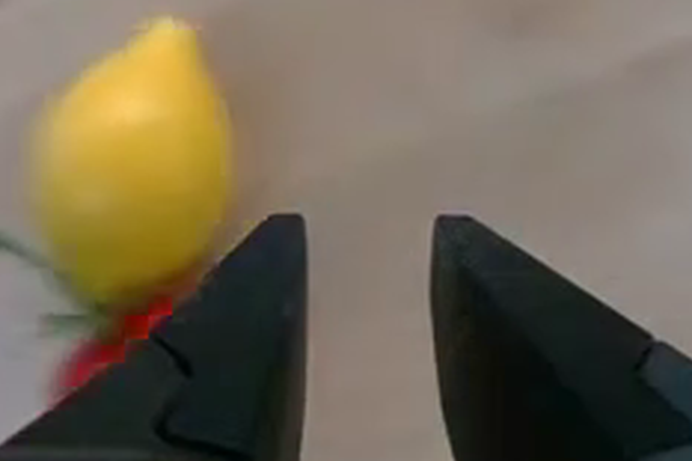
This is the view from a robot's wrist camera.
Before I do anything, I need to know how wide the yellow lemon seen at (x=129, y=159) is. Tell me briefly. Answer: 4 cm or so.
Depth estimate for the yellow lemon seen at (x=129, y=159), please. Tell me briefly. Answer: About 20 cm.
